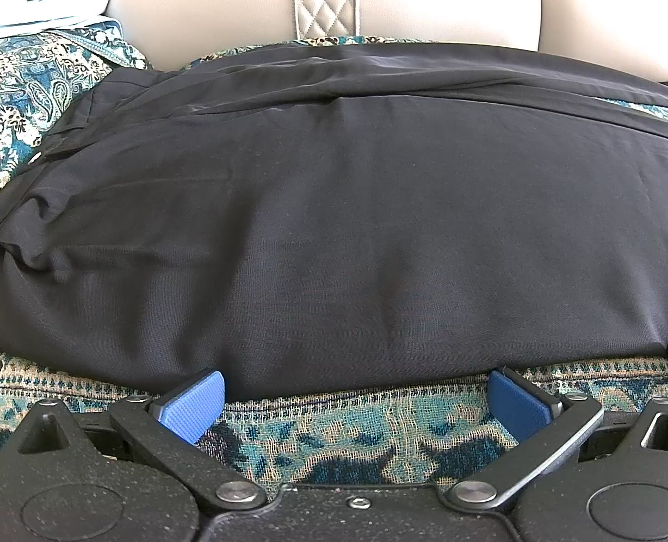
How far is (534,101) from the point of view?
25.2 cm

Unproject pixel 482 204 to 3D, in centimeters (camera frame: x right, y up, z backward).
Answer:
(7.4, 3.4, -19.3)

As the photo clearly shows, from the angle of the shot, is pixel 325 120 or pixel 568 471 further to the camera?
pixel 325 120

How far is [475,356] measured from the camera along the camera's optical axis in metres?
0.145

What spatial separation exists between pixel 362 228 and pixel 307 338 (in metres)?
0.060

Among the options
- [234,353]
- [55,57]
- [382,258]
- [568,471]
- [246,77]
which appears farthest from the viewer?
[55,57]

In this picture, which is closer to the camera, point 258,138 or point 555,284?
point 555,284

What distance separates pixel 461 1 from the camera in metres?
0.465

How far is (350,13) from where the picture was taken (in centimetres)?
47.5

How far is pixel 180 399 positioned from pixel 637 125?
36.0 cm

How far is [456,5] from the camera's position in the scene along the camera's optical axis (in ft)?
1.534

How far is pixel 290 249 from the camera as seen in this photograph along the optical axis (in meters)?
0.180

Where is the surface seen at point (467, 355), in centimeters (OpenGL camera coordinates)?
(5.0, -3.2, -14.6)

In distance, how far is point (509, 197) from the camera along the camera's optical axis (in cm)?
19.5

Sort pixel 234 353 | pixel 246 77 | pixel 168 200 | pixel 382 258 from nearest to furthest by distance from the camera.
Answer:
pixel 234 353 < pixel 382 258 < pixel 168 200 < pixel 246 77

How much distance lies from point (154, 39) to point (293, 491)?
640mm

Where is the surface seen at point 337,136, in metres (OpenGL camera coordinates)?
(0.001, 0.079, -0.229)

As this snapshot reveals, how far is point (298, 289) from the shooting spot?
16.8 centimetres

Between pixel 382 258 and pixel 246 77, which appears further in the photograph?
pixel 246 77

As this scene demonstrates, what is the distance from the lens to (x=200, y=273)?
0.573 ft

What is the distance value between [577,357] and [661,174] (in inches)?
6.93

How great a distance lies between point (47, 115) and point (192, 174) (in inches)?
11.95

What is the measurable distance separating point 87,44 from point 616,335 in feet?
2.151
